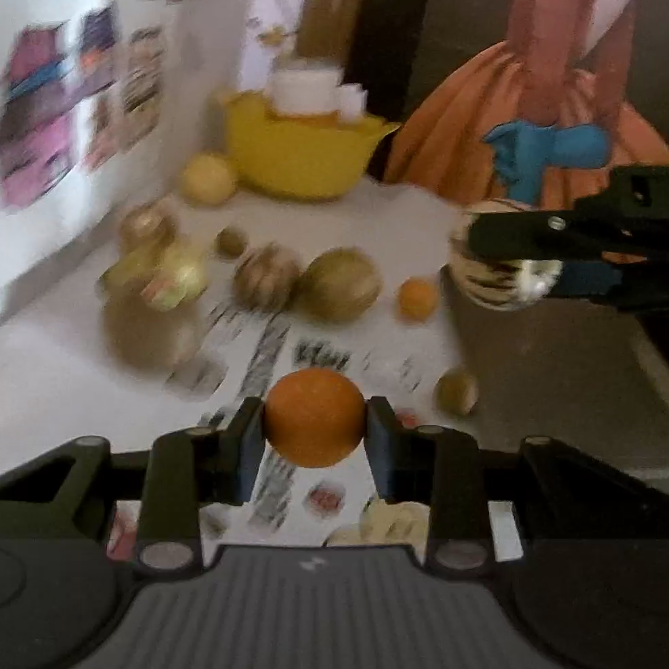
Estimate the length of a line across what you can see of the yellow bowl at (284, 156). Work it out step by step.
Physical span: about 16.5 cm
Edges: (227, 135), (367, 164)
Apparent span = sqrt((367 - 227)^2 + (164 - 135)^2) = 143 px
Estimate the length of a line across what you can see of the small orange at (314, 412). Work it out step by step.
Physical span: about 2.9 cm
Edges: (314, 368), (314, 467)
Apparent span = 467 - 368 = 99 px
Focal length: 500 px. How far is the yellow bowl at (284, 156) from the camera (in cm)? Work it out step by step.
Distance from the camera = focal length * physical span / apparent span = 500 * 16.5 / 143 = 57.7 cm
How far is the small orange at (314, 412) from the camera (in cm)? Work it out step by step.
Distance from the camera = focal length * physical span / apparent span = 500 * 2.9 / 99 = 14.6 cm
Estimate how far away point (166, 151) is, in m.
0.479
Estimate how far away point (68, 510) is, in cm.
6.8
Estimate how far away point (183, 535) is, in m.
0.065
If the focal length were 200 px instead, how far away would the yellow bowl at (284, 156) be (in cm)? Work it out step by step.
Distance from the camera = focal length * physical span / apparent span = 200 * 16.5 / 143 = 23.1 cm
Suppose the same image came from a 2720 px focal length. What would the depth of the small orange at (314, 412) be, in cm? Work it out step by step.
Distance from the camera = focal length * physical span / apparent span = 2720 * 2.9 / 99 = 79.7 cm
